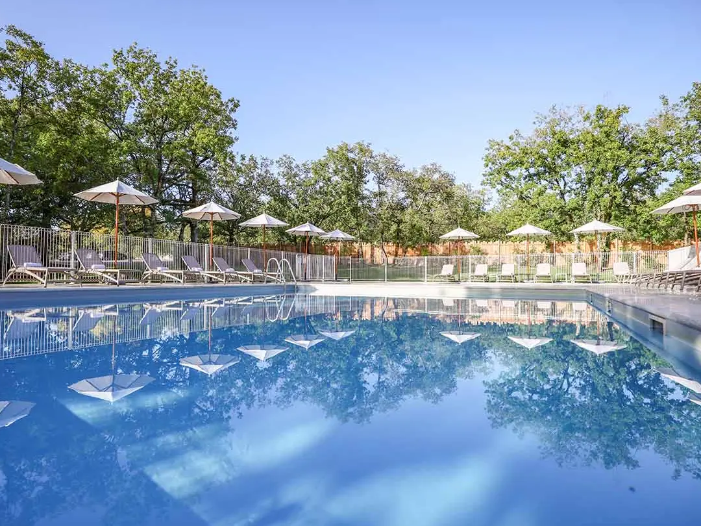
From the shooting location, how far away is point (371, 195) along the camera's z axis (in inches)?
1116

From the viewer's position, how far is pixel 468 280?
72.6 ft

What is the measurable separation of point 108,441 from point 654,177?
2684 cm

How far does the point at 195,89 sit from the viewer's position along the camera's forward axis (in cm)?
2009

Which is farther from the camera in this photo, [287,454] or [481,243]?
[481,243]

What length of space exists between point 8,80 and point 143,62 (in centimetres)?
528

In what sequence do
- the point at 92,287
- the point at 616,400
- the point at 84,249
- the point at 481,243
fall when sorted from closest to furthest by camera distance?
the point at 616,400 → the point at 92,287 → the point at 84,249 → the point at 481,243

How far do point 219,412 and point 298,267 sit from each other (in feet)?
62.3

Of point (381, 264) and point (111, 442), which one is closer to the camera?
point (111, 442)

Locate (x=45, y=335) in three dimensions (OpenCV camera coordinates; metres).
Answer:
(-3.81, 0.90, 5.34)

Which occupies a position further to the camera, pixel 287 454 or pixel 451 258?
pixel 451 258

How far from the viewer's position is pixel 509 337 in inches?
246

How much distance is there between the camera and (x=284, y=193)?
25097 millimetres

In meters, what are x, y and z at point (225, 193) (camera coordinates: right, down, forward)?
(-6.63, -3.69, 23.28)

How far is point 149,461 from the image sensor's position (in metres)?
1.97

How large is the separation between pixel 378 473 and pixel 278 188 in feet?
78.3

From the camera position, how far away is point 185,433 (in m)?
2.35

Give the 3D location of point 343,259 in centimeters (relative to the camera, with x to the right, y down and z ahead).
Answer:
(-46, -20, 2482)

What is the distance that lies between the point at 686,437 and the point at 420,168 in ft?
94.5

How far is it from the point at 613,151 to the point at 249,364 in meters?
23.2

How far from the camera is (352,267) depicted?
81.8 ft

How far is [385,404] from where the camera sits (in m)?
3.11

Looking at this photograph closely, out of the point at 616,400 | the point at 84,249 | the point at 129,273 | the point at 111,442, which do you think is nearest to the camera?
the point at 111,442
